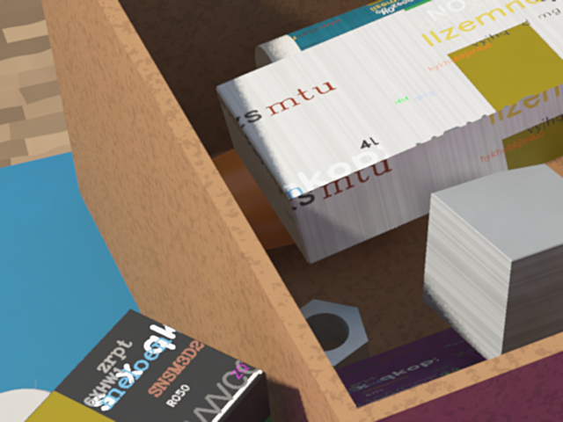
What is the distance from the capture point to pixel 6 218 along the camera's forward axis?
1.09 m

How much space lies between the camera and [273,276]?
0.75 m

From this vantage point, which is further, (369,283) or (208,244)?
(369,283)

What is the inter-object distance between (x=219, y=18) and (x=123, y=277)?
141 millimetres

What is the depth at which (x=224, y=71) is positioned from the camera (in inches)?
42.49

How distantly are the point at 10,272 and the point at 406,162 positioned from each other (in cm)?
29.9

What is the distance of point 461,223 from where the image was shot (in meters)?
0.83

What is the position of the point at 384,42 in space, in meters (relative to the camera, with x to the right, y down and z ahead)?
(0.045, -0.073, 0.900)

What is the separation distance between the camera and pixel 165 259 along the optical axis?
36.17 inches

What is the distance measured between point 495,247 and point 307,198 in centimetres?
7.9

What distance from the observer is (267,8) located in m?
1.06

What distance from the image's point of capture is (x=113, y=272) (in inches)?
41.79

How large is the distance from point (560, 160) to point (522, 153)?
0.23 m

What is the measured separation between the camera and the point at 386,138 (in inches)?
33.36

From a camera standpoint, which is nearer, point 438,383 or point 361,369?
point 438,383

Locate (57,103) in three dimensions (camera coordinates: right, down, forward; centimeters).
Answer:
(-22.9, -11.0, 211.4)

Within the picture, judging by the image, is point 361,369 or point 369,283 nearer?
point 361,369
